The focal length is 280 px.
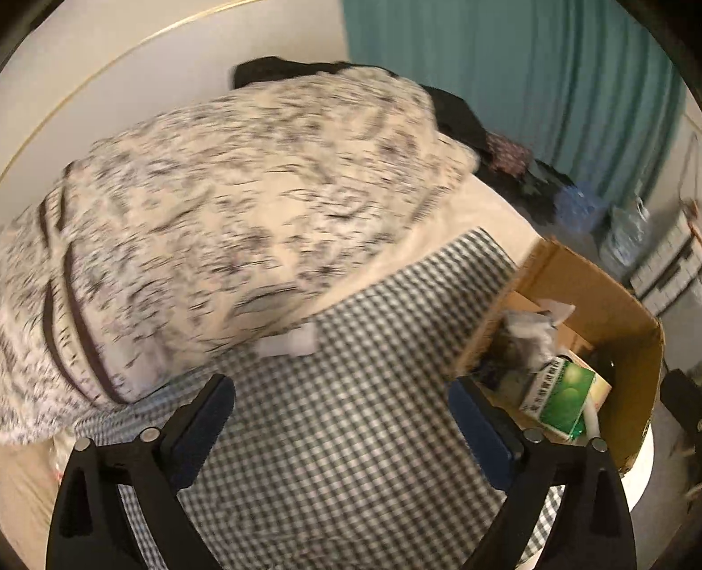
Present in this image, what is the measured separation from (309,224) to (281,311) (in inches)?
5.74

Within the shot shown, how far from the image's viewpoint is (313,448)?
0.329 meters

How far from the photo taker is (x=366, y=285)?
46.2 centimetres

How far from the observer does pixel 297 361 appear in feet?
1.310

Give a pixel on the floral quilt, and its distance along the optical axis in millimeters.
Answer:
[218,196], 400 millimeters

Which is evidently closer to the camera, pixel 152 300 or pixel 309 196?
pixel 152 300

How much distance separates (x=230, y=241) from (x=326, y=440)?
12.86 inches

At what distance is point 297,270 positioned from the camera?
1.414 ft

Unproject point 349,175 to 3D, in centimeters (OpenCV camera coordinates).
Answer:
(-0.2, -19.4, 45.9)

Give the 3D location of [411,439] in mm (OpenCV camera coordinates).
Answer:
(84, 208, 325)

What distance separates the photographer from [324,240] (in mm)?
447

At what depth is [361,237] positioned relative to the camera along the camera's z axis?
18.65 inches

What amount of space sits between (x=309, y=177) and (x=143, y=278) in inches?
12.13

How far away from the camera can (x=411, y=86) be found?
0.511 m

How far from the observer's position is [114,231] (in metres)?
0.291

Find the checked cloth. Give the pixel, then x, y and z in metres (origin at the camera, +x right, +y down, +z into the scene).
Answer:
(351, 442), at (0.002, 0.213, 0.332)

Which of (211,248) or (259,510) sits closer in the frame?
(259,510)

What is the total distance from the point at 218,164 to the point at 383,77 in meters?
0.424
